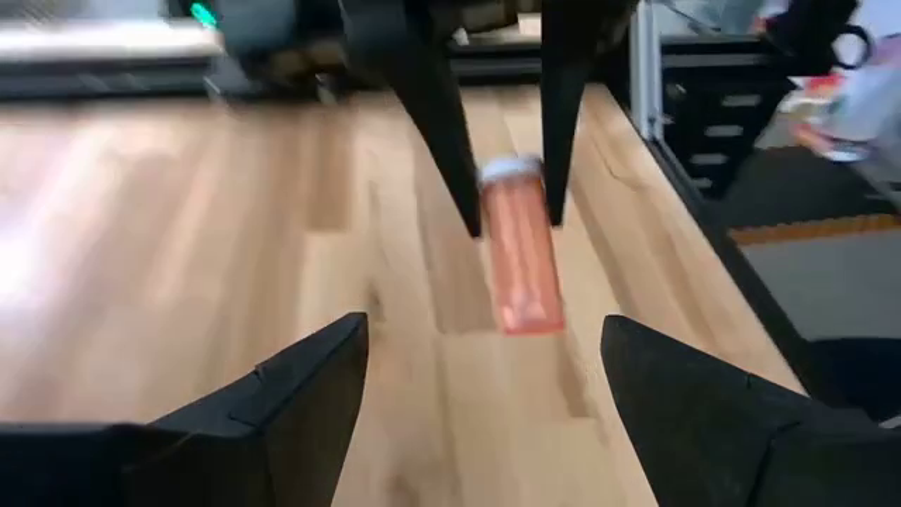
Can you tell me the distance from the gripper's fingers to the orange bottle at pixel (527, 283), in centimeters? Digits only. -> 6.6
